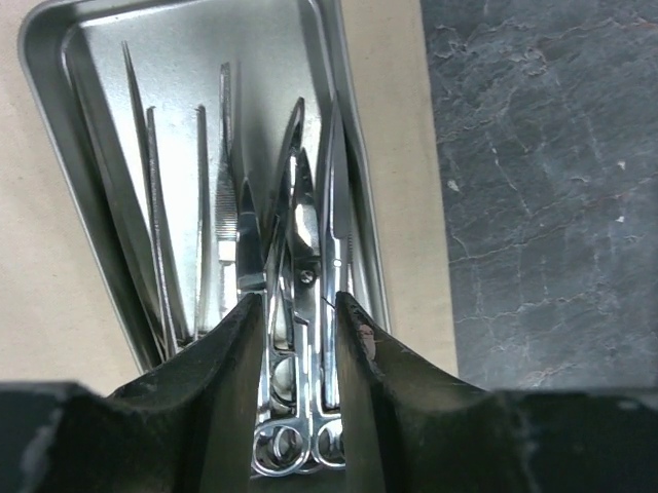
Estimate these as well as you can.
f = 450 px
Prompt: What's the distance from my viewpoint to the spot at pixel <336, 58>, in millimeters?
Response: 152 mm

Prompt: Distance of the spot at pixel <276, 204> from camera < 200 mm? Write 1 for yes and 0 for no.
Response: 1

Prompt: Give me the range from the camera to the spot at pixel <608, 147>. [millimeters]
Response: 186 mm

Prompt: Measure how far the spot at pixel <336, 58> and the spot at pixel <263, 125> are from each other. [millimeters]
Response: 34 mm

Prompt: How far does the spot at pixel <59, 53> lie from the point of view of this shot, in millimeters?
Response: 136 mm

